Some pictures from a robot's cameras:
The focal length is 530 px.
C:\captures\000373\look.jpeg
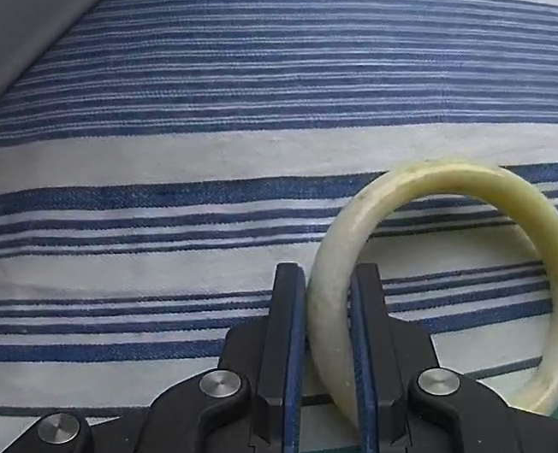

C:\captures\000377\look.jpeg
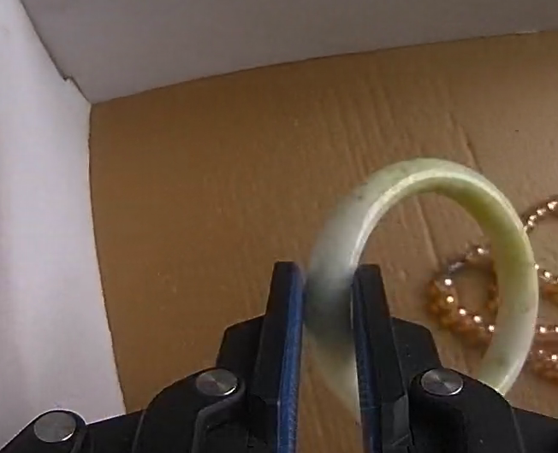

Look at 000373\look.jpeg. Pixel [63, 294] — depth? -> Approximately 13.0 centimeters.
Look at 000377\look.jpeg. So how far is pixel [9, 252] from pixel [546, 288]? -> Approximately 19.5 centimeters.
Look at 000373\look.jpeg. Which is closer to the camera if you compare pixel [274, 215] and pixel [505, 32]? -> Pixel [274, 215].
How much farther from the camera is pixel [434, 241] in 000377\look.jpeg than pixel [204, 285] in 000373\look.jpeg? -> 7.4 centimeters.
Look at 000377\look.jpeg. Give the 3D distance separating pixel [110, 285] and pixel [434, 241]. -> Approximately 13.0 centimeters.
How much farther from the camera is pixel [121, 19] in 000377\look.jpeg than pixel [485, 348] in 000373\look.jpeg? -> 4.1 centimeters.
